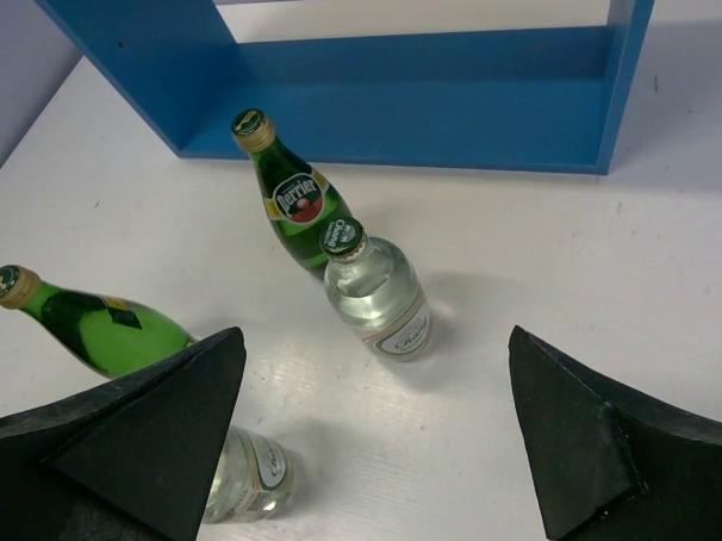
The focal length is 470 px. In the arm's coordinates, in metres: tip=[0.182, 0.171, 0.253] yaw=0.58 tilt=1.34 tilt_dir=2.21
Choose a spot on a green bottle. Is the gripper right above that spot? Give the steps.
Green bottle: at (117, 336)
Where the gripper would land: (462, 445)
Error right in the picture ≈ -0.248 m
Error up in the picture ≈ 0.072 m
Picture right, in the arm's axes = (cos(yaw), sin(yaw)) = (cos(0.58), sin(0.58)) = (0.836, 0.548)
Picture up, in the arm's axes = (-sin(yaw), cos(yaw)) = (-0.548, 0.836)
Move = error right * picture right + error up * picture up = -0.248 * (0.836, 0.548) + 0.072 * (-0.548, 0.836) = (-0.247, -0.076) m
Goal = tip + move = (0.182, 0.171) + (-0.247, -0.076) = (-0.065, 0.095) m
Distance to move = sqrt((-0.247)^2 + (-0.076)^2) = 0.258 m
Lined up (within 0.02 m)? 0.258 >= 0.02, so no
